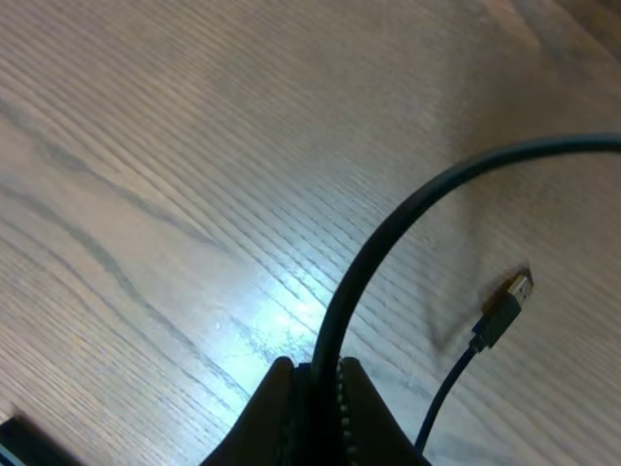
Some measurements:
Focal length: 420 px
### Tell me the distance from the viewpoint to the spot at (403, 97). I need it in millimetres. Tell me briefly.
The spot at (403, 97) is at a depth of 225 millimetres.

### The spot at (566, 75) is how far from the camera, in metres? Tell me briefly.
Seen from the camera, the spot at (566, 75) lies at a depth of 0.205 metres.

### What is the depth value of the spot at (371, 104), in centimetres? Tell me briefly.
In this image, the depth of the spot at (371, 104) is roughly 22.9 centimetres.

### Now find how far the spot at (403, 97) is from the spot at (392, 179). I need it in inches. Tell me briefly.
Straight-line distance, the spot at (392, 179) to the spot at (403, 97): 1.7 inches.

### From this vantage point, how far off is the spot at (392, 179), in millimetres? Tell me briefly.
Seen from the camera, the spot at (392, 179) lies at a depth of 231 millimetres.

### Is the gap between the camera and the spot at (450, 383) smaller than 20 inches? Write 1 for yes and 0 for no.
1

